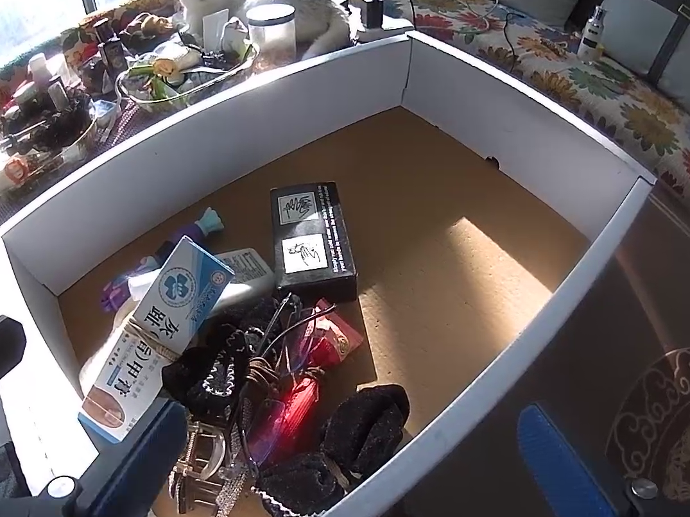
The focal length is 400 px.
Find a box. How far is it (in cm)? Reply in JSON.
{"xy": [316, 266], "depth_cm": 28.1}
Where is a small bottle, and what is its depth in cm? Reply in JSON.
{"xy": [594, 29], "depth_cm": 69.0}
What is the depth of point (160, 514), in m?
0.212
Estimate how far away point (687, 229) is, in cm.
37.1
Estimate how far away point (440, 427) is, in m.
0.159
